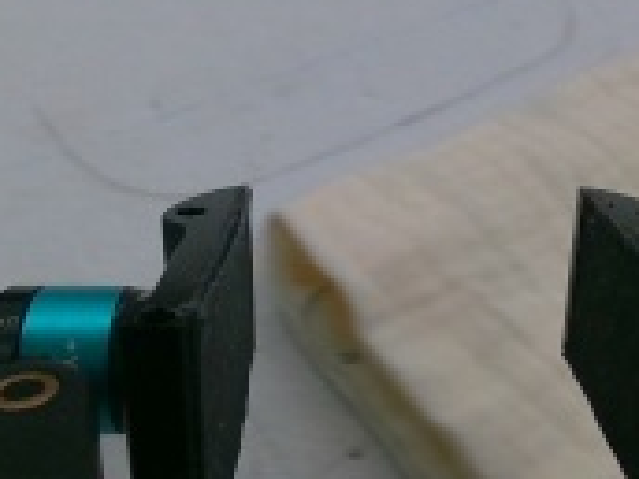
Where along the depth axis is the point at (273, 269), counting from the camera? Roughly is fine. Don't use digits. Fifteen centimetres.
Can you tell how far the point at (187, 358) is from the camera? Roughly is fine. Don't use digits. Seven centimetres.
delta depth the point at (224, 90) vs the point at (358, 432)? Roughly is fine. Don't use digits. Four centimetres.
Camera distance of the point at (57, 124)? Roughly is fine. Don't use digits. Seventeen centimetres.
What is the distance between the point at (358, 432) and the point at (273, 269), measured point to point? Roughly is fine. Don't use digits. Three centimetres.
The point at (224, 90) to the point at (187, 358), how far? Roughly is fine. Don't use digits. Twelve centimetres.
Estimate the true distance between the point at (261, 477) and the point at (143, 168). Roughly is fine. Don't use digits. Seven centimetres.
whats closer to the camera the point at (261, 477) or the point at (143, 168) The point at (261, 477).
